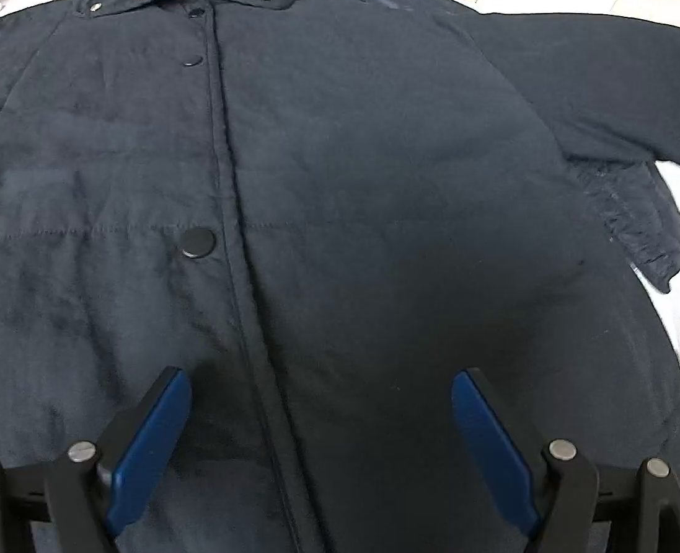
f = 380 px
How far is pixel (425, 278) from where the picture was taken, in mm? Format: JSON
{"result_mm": 176}

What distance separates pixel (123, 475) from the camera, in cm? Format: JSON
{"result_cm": 6.2}

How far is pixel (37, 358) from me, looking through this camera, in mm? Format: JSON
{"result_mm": 112}

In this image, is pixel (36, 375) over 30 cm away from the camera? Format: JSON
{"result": false}

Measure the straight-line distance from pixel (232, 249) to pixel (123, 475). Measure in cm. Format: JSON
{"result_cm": 11.2}

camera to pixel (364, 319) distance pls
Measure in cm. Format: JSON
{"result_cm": 15.9}

